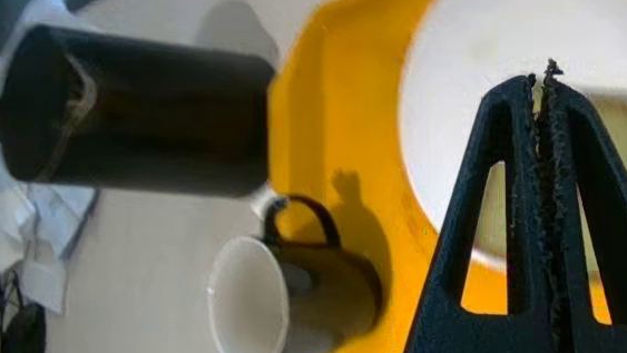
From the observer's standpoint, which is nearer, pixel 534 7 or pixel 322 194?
pixel 534 7

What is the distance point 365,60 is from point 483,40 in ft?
0.408

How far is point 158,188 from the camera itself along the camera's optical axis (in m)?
0.636

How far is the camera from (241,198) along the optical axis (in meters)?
0.677

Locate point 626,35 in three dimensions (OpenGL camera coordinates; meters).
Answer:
(0.174, 0.079, -0.371)

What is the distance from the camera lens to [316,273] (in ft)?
1.646

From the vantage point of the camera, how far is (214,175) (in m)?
0.640

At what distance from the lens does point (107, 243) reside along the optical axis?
86.8 centimetres

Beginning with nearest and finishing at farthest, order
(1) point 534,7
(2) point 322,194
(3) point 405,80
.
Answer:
(1) point 534,7
(3) point 405,80
(2) point 322,194

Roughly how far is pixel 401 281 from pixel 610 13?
243 millimetres

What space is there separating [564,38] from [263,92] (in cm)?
30.2

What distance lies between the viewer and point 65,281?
0.945 m

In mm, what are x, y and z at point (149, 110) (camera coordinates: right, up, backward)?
(-121, 52, -583)

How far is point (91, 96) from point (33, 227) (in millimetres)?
499

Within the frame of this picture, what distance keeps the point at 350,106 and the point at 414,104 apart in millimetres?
83

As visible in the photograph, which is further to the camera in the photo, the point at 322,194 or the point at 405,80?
the point at 322,194

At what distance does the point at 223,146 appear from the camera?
2.059ft

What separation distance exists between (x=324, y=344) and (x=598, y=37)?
281mm

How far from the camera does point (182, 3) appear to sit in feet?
2.525

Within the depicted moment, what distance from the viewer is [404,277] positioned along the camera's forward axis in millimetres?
518

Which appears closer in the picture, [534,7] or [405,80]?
[534,7]

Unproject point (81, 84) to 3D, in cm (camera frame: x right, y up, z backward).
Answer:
(-15.8, 6.6, -54.3)

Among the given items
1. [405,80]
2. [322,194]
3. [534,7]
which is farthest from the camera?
[322,194]
